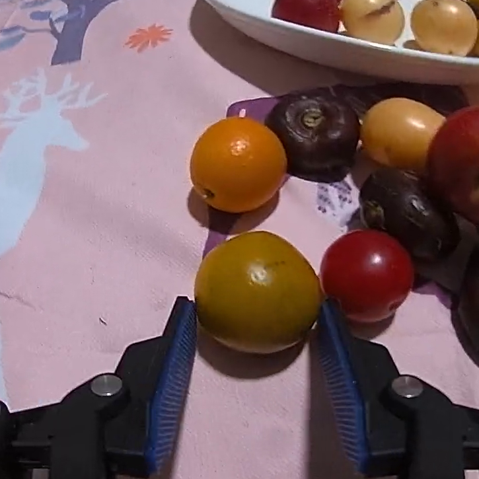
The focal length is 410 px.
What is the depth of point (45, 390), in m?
0.112
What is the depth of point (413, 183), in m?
0.131
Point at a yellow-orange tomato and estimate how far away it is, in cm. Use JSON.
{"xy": [256, 292], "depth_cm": 10.5}
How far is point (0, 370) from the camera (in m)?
0.114
